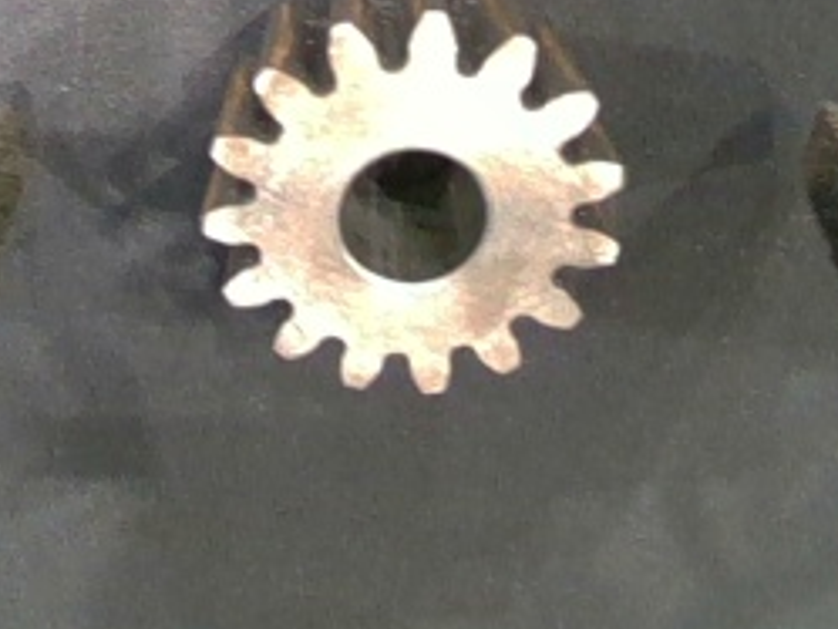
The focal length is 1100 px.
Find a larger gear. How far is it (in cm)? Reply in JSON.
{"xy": [405, 190], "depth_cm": 12.2}
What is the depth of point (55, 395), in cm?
14.8
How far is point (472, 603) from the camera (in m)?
0.163
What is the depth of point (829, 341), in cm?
14.2
